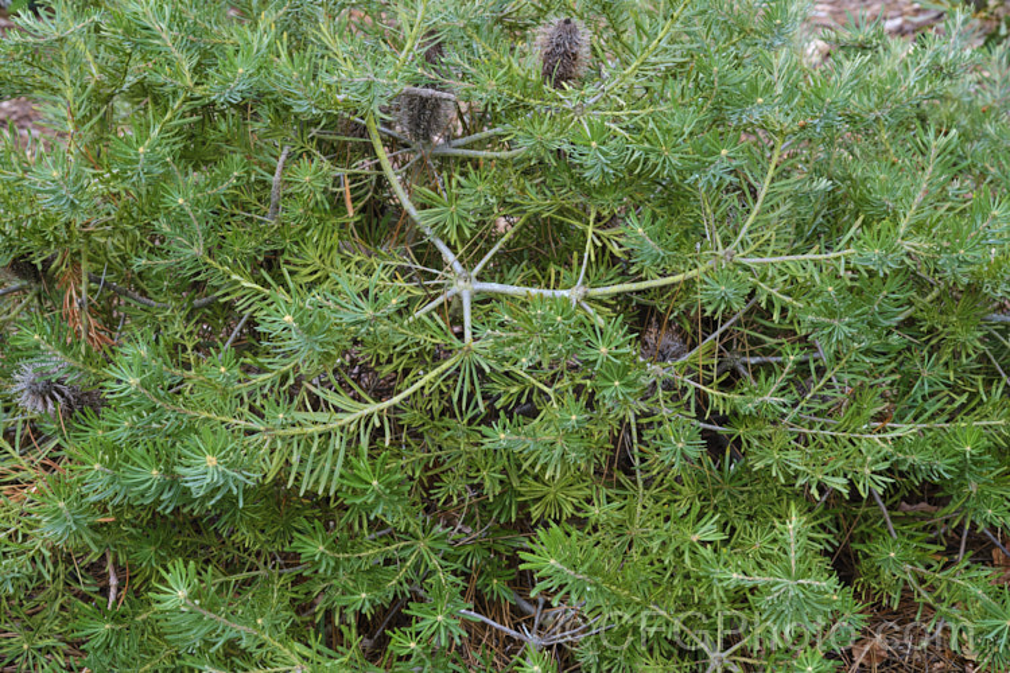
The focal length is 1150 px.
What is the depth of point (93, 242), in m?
0.96
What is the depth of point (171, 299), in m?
0.94
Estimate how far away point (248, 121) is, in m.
0.95
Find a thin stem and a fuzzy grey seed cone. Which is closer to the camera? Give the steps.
Thin stem: pixel (371, 407), depth ≈ 81.0 cm
Fuzzy grey seed cone: pixel (423, 107), depth ≈ 91.6 cm
Comparison: 81.0 < 91.6
Closer to the camera: thin stem
